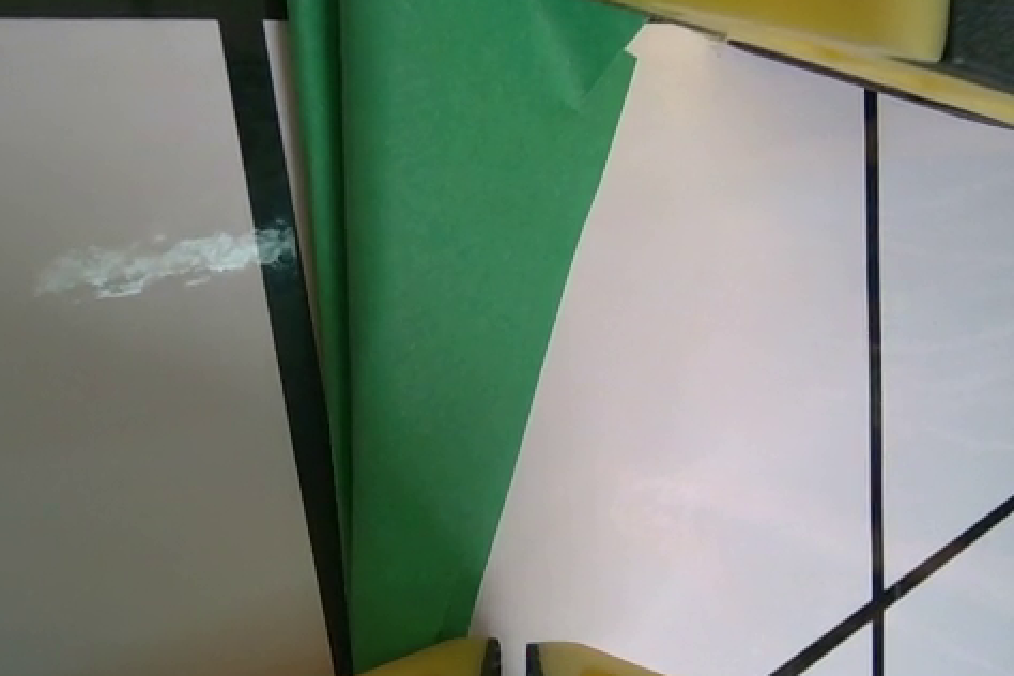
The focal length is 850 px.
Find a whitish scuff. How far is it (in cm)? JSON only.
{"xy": [93, 270], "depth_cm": 6.7}
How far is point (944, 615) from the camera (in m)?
0.17
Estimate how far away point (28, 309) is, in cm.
6.4
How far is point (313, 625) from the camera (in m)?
0.08
